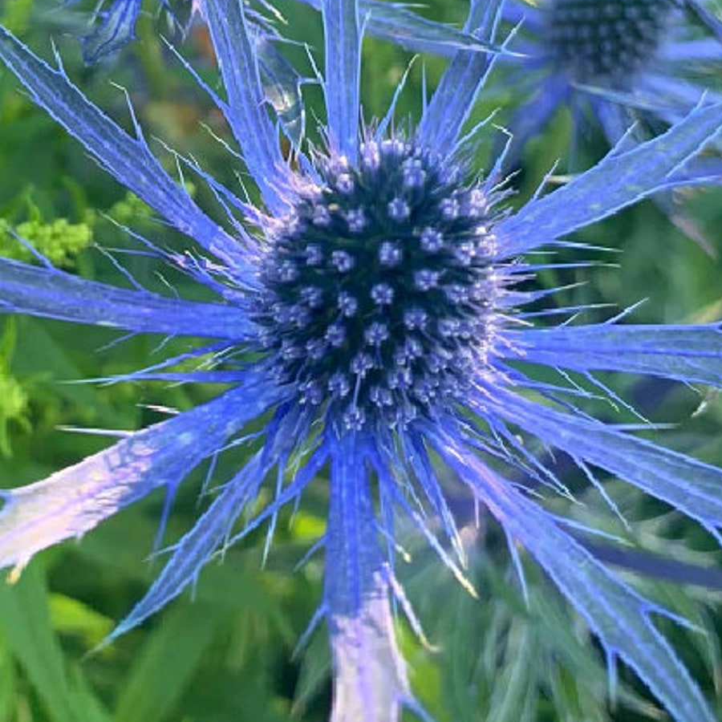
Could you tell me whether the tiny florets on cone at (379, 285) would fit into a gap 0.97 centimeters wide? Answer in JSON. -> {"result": false}
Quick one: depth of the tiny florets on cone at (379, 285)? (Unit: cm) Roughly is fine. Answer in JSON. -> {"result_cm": 15}
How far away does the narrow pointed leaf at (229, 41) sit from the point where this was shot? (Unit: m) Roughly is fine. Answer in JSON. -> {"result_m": 0.15}
